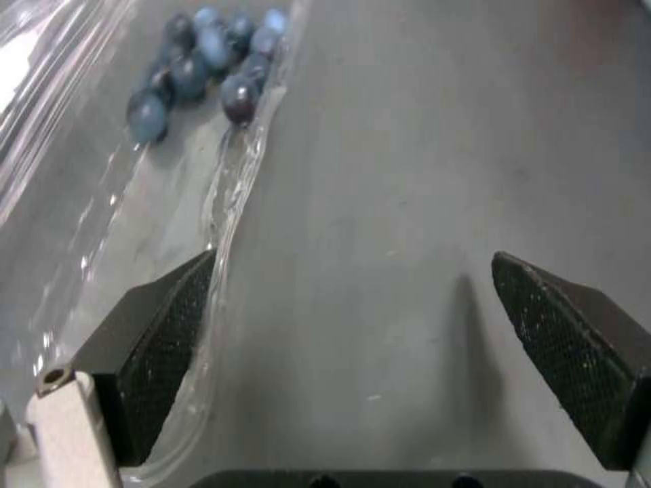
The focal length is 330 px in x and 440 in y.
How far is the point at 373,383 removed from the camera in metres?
0.121

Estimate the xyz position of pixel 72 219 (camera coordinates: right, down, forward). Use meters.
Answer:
(-0.128, -0.010, 0.163)

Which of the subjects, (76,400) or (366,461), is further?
(366,461)

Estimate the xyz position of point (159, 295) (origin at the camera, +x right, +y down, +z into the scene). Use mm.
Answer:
(-46, 10, 90)

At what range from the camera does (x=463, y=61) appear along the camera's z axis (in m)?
0.194

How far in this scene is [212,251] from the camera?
0.117 m

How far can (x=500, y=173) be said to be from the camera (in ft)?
0.517

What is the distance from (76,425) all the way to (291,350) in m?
0.076

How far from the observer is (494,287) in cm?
12.1

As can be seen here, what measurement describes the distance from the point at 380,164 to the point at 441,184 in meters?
0.030

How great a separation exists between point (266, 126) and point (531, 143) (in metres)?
0.137

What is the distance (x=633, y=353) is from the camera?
70 millimetres

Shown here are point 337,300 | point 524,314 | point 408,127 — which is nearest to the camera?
point 524,314

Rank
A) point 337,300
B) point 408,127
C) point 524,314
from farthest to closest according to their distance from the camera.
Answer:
point 408,127, point 337,300, point 524,314

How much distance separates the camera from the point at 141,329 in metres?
0.078

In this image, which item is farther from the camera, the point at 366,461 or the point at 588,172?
the point at 588,172

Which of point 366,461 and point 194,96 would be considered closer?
point 366,461

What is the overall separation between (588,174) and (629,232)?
26mm

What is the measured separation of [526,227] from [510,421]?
0.065 meters

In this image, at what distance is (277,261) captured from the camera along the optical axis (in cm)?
14.6

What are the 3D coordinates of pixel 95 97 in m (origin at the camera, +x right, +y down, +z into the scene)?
(-0.140, -0.067, 0.197)

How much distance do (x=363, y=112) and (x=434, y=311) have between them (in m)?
0.093

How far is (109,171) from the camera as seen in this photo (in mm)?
175
